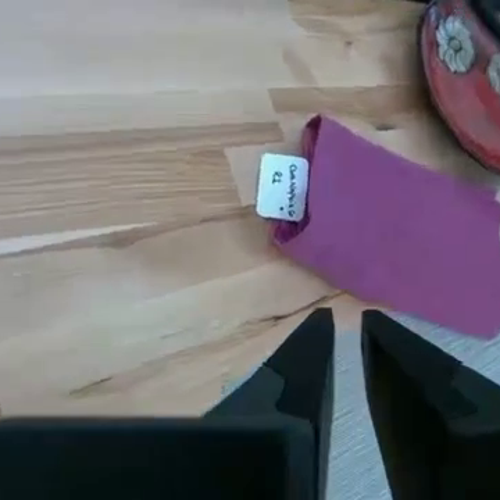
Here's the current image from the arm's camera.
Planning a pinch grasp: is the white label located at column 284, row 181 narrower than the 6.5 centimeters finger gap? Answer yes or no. Yes.
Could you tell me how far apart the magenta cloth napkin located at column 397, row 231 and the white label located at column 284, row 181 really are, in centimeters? 11.3 centimeters.
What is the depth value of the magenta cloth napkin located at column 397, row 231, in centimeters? 38.9 centimeters.
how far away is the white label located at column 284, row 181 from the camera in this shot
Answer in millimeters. 338 millimeters.
